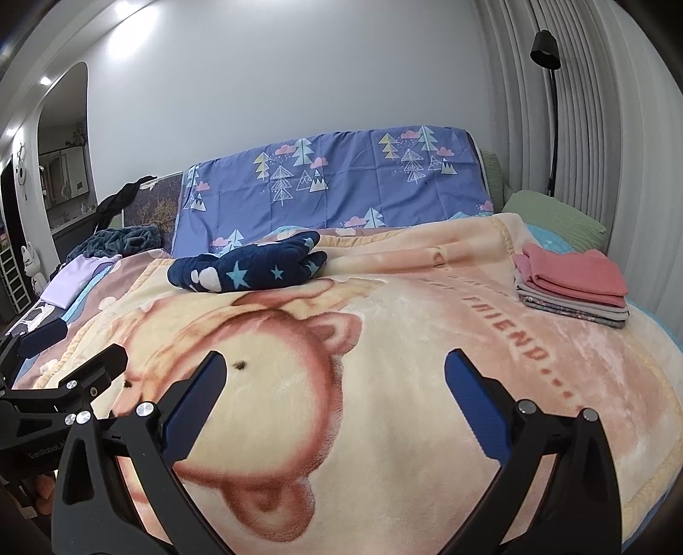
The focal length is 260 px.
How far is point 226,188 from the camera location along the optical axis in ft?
3.750

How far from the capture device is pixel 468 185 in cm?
104.9

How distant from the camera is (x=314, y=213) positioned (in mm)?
1115

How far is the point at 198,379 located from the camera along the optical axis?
8.3 centimetres

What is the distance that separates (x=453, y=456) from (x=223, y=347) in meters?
0.328

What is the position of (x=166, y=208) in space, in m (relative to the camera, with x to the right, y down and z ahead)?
(-0.932, -0.375, 1.160)

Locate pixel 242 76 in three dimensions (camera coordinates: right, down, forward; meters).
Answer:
(-0.531, -1.104, 1.052)

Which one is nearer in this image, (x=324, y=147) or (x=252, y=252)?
(x=252, y=252)

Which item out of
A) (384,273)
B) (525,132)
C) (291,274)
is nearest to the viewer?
(291,274)

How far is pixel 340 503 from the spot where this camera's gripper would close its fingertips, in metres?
0.153

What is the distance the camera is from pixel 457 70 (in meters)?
1.030

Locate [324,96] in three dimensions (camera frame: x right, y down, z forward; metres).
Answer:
(-0.074, -0.928, 1.116)

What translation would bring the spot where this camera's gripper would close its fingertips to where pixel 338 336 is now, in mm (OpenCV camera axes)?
(-2, 43, 221)

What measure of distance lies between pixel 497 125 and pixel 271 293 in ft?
5.079

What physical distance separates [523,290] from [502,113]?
1.366 meters

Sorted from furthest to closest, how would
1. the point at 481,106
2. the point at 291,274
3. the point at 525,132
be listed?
the point at 481,106 > the point at 525,132 > the point at 291,274

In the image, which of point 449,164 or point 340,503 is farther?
point 449,164

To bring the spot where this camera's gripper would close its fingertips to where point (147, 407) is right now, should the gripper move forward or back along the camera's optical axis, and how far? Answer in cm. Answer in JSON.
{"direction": "back", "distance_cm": 6.8}

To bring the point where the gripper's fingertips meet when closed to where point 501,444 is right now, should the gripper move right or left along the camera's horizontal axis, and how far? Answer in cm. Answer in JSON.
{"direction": "right", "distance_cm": 4.8}

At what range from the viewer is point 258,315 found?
415 mm

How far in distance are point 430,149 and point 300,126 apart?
65.6cm

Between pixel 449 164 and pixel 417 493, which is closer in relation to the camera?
pixel 417 493

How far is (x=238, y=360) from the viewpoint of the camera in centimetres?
32.5

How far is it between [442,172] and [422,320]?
0.965 meters

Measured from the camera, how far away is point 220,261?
0.535 meters

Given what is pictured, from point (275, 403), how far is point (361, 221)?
92.3cm

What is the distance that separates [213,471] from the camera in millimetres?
182
